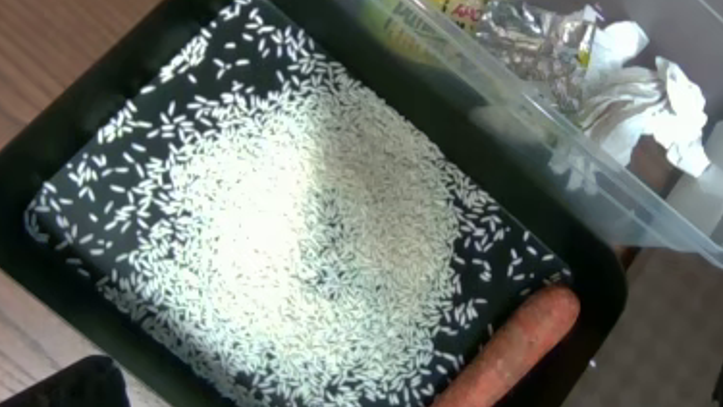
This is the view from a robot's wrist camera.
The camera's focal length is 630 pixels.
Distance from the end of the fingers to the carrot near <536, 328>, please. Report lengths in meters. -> 0.239 meters
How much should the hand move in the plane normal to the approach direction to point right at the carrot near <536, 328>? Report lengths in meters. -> right 0.061 meters, down 0.144 meters
